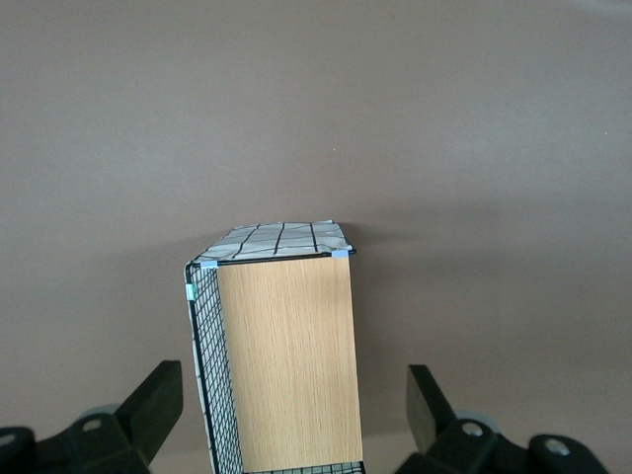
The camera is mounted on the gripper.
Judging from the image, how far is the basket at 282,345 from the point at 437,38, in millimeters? 453 millimetres
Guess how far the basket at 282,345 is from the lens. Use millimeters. 405 millimetres
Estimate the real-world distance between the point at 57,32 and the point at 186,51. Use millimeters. 173 millimetres
